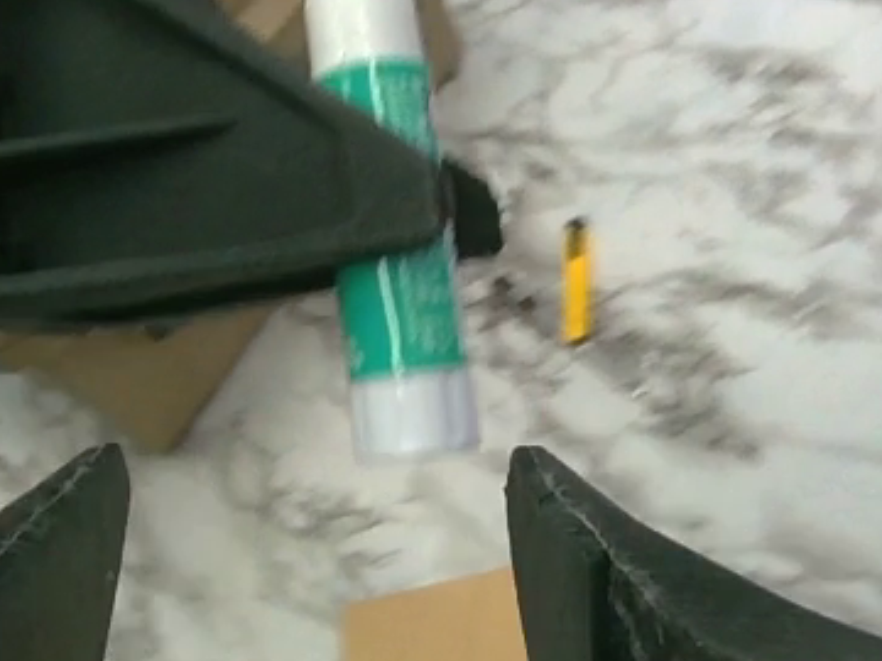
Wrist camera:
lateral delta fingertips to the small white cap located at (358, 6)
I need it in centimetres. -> Right by 0.6 centimetres.
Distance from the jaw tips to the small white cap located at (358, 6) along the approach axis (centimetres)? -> 5.1 centimetres.
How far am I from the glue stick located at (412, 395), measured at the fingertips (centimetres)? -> 2.0 centimetres.
